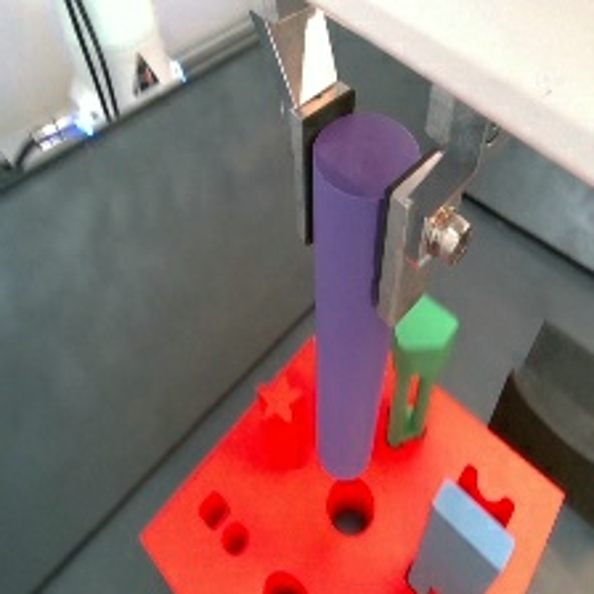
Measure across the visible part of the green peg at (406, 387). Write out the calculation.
Actual size ≈ 10.0 cm
Edge pixels: (389, 440), (436, 302)
Size in pixels = √((436 - 389)² + (440 - 302)²) = 146 px
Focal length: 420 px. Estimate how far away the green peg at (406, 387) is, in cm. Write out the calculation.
Depth = focal length × actual size / size in pixels = 420 × 10.0 / 146 = 28.8 cm
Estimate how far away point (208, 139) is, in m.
0.413
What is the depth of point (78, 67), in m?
0.517
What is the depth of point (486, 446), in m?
0.339
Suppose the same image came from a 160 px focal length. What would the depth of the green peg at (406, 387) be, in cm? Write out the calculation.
Depth = focal length × actual size / size in pixels = 160 × 10.0 / 146 = 11.0 cm
